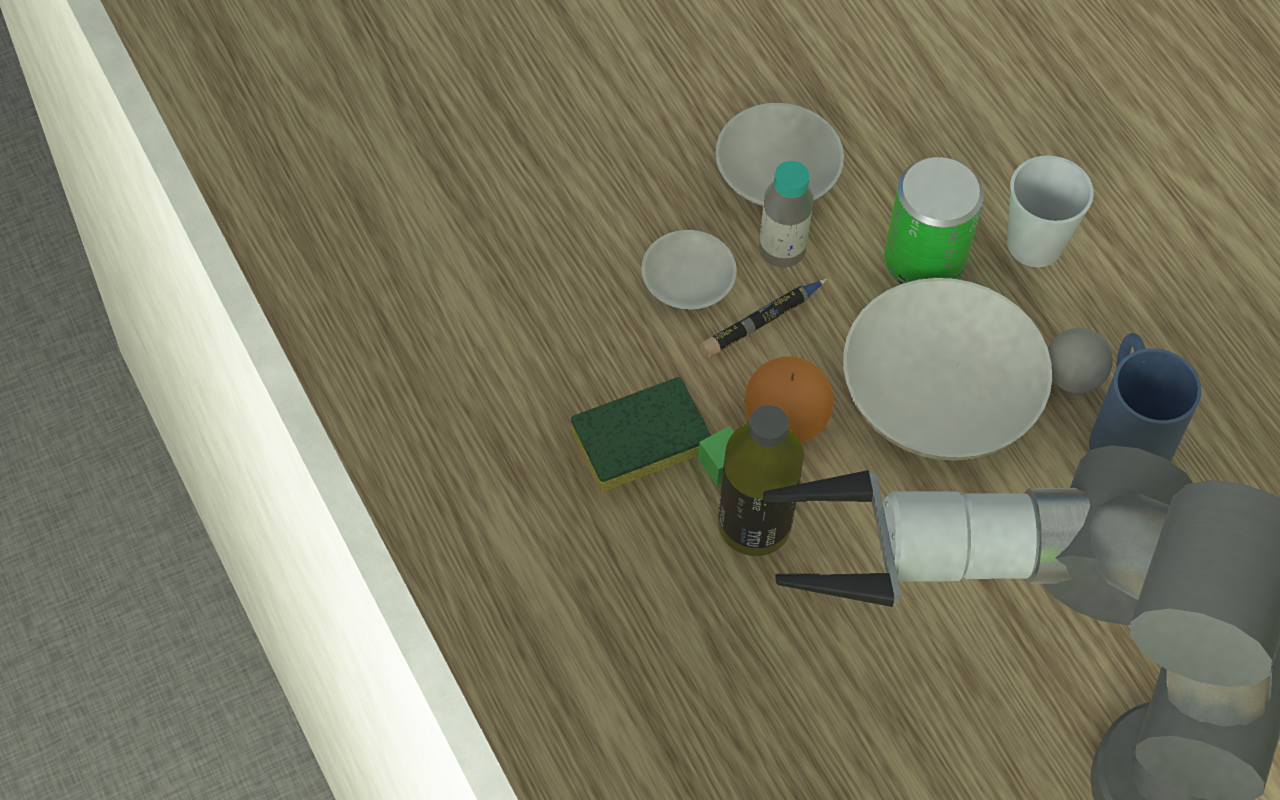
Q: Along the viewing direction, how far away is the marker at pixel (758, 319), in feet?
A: 6.4
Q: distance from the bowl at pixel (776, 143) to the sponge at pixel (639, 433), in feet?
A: 1.1
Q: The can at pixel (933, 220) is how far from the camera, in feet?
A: 6.2
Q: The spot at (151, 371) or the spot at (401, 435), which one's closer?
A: spot at (401, 435)
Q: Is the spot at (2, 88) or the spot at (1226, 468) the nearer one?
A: spot at (1226, 468)
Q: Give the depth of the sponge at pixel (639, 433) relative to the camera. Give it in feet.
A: 6.2
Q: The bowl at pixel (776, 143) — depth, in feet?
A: 6.8
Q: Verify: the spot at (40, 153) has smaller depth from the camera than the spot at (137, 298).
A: no
